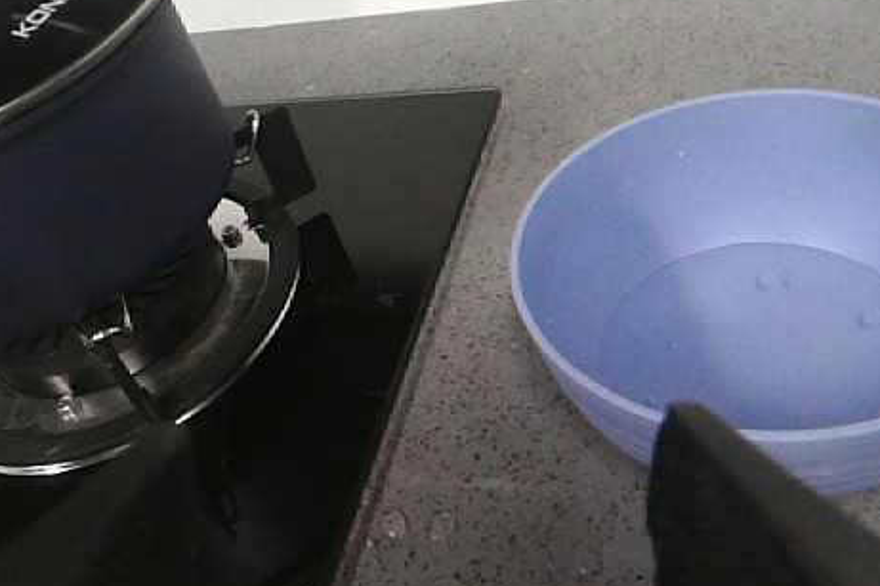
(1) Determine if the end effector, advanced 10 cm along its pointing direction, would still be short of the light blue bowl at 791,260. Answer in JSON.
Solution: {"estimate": true}
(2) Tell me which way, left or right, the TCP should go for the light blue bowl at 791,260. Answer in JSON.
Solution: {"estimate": "right"}
